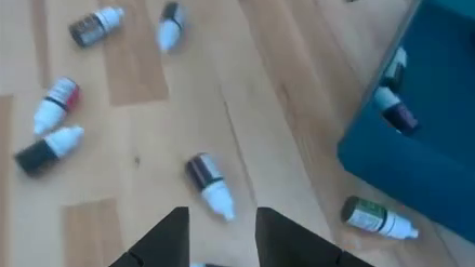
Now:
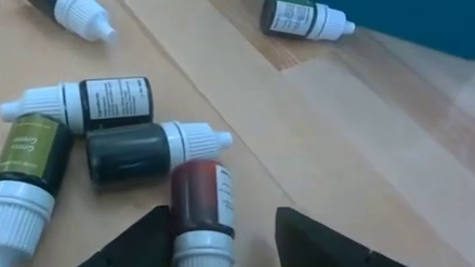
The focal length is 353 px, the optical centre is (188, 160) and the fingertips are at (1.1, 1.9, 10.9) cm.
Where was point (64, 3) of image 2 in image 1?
[209, 191]
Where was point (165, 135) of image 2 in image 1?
out of view
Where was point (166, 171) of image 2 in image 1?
out of view
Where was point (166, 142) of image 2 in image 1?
out of view
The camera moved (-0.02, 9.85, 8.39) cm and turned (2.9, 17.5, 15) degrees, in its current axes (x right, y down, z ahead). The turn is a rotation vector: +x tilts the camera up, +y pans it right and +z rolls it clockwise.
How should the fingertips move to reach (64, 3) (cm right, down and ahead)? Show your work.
Same point in image 1: (209, 191)
Lens distortion: small
Without the rotation = (209, 191) rotated by (-2.9, -17.5, -15) degrees = (111, 218)
Parallax in y = 218 − 3 = 215 px
Pixels from centre = 218 − 160 = 58 px
Depth = (focal length × move down − pixels from centre × move ahead) ÷ parallax = (353 × 9.85 − 58 × 8.39) ÷ 215 = (3477.05 − 486.62) ÷ 215 = 2990.43 ÷ 215 = 13.9 cm
Right of the camera = (x − centre x) × depth ÷ focal length = (64 − 188) × 13.9 ÷ 353 = -4.9 cm
Down from the camera = (y − centre y) × depth ÷ focal length = (3 − 160) × 13.9 ÷ 353 = -6.2 cm
From the fingertips = (right, down, depth) − fingertips = (-4.9, -6.2, 13.9) − (1.1, 1.9, 10.9) = (-6.0, -8.1, 3.0) cm
Is that point where the fingertips would close? no
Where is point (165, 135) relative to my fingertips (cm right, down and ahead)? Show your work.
Same point in image 1: out of view, so can't triangulate
Estimated depth ≈ 10.7 cm
Right of the camera = (x − centre x) × depth ÷ focal length = (165 − 188) × 10.7 ÷ 353 = -0.7 cm
Down from the camera = (y − centre y) × depth ÷ focal length = (135 − 160) × 10.7 ÷ 353 = -0.8 cm
From the fingertips = (right, down, depth) − fingertips = (-0.7, -0.8, 10.7) − (1.1, 1.9, 10.9) = (-1.8, -2.7, -0.2) cm
Is that point where the fingertips would close? no
